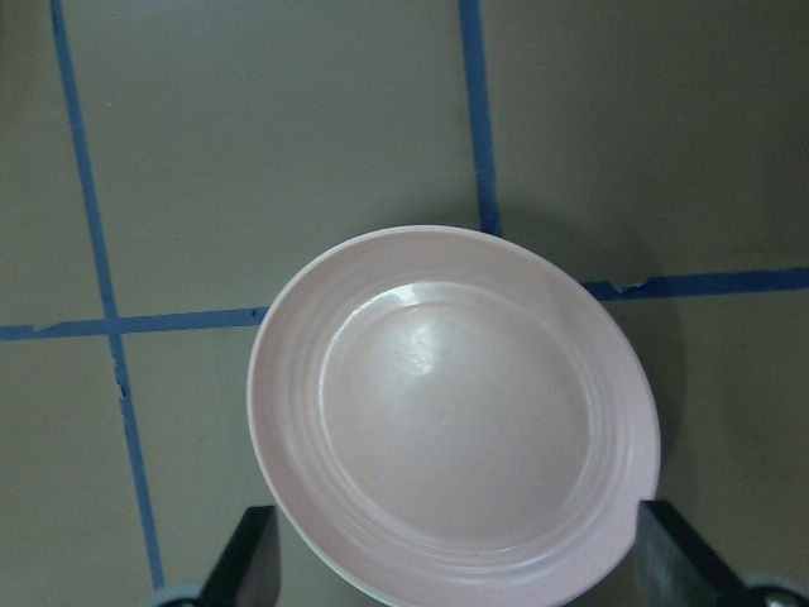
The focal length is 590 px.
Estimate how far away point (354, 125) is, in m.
0.306
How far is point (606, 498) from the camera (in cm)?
28.5
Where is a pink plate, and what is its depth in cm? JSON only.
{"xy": [450, 405], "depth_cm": 30.9}
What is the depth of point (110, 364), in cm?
37.5
